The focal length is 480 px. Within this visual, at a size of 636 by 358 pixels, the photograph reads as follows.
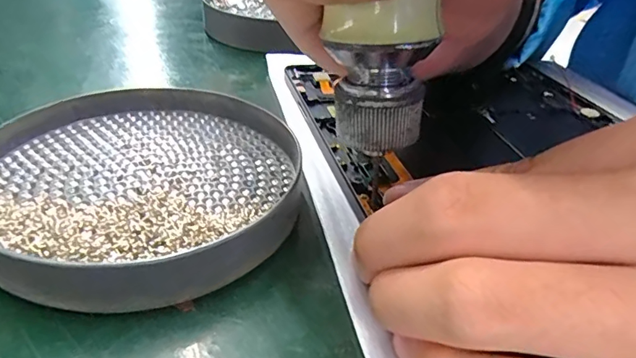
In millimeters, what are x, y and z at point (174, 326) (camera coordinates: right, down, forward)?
(-40, 41, 131)

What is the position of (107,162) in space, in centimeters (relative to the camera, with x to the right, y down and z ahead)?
(-8.2, -0.6, 18.4)

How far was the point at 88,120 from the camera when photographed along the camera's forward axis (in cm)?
20.9

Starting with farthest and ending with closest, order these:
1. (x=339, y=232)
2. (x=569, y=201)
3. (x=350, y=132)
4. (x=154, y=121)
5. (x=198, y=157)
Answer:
1. (x=154, y=121)
2. (x=198, y=157)
3. (x=339, y=232)
4. (x=350, y=132)
5. (x=569, y=201)

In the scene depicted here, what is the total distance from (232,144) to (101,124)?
2.39 inches

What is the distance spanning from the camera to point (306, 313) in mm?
141

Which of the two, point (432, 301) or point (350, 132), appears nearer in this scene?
point (432, 301)

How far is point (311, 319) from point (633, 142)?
93 mm

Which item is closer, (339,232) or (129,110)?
(339,232)

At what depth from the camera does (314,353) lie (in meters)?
0.130

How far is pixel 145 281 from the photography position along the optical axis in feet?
0.420

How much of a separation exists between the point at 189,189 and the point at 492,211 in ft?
0.366

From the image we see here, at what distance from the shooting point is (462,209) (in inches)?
3.90

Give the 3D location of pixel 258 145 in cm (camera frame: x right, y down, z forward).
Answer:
(-2.5, -1.4, 20.2)

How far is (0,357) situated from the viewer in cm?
11.9

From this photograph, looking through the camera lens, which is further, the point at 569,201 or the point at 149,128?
the point at 149,128

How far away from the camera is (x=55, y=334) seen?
0.413 ft

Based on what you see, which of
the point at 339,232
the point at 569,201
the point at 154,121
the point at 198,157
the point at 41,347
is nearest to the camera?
the point at 569,201

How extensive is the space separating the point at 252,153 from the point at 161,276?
7.9 cm

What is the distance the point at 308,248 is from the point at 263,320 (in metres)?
0.034

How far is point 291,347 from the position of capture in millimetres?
130

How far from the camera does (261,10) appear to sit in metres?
0.367
